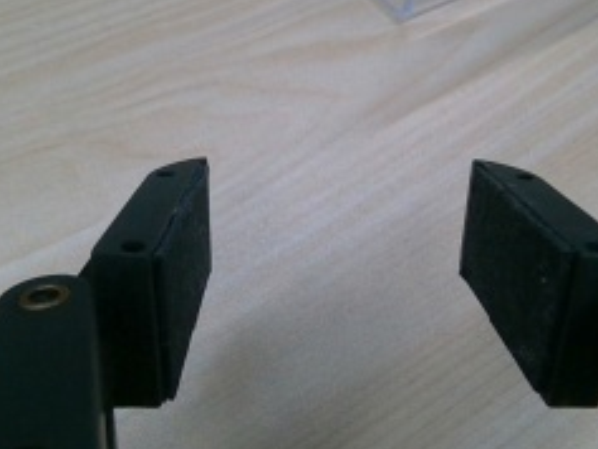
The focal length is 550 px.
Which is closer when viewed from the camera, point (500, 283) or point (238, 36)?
point (500, 283)

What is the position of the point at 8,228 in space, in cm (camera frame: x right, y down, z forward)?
(-7.1, 0.1, 13.4)

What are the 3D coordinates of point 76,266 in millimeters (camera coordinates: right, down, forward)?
(-52, 10, 130)

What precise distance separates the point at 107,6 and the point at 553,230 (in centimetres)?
15.5

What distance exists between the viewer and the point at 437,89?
161 mm

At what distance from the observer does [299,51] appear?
0.546 feet

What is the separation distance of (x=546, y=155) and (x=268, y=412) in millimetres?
101

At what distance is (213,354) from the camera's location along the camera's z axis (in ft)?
0.397

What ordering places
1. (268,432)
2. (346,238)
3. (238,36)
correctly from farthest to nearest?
(238,36)
(346,238)
(268,432)

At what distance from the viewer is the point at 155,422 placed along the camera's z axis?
0.114 metres

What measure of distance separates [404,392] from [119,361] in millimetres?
65

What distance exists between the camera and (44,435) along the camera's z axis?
0.050m

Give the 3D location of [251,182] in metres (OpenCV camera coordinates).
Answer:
(-0.012, -0.011, 0.143)

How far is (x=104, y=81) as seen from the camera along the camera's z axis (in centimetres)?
15.9

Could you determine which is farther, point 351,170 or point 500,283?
point 351,170

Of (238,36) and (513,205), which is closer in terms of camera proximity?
(513,205)

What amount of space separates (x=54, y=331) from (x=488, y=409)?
0.295 ft

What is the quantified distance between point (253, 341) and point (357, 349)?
0.023 metres

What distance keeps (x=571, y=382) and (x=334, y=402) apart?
0.051 meters

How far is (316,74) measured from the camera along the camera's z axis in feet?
0.531

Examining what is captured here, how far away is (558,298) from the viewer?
0.077m

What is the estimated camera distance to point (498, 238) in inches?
3.71

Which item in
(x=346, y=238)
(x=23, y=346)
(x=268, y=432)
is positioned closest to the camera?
(x=23, y=346)
